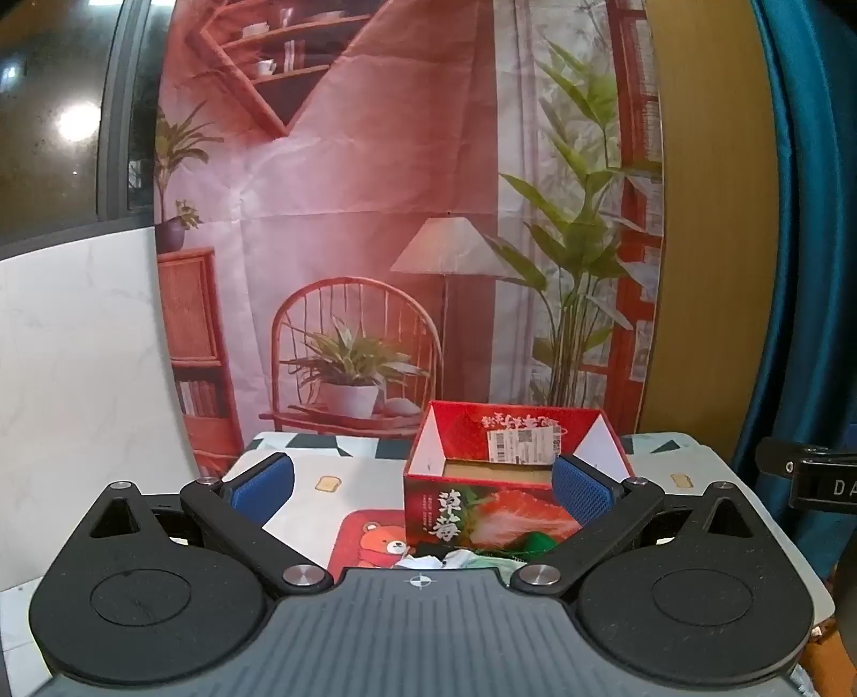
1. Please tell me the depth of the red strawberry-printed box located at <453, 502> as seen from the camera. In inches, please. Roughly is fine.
19 in.
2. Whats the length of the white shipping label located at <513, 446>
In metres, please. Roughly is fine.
It's about 0.13 m long.
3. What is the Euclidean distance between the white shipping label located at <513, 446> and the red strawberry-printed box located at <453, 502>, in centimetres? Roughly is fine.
roughly 23 cm
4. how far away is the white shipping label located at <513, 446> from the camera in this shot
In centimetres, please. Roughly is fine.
67 cm from the camera.
